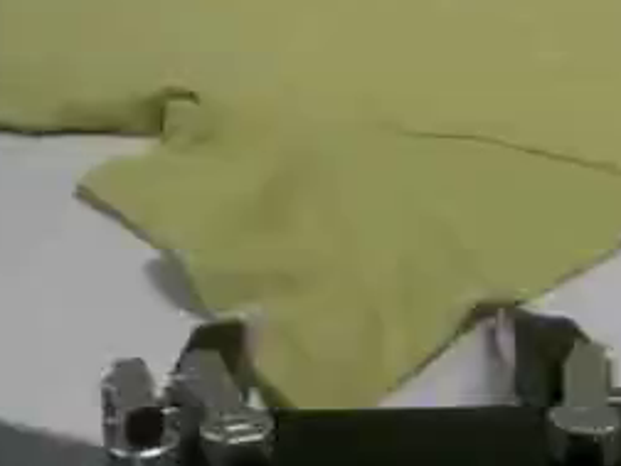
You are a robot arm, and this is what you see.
- closer: point <151, 321> or point <333, 70>: point <151, 321>
- farther from camera (point <57, 85> vs point <195, 193>): point <57, 85>
- point <190, 215> camera distance: 28.0 cm
- camera depth of point <393, 119>: 32.9 cm
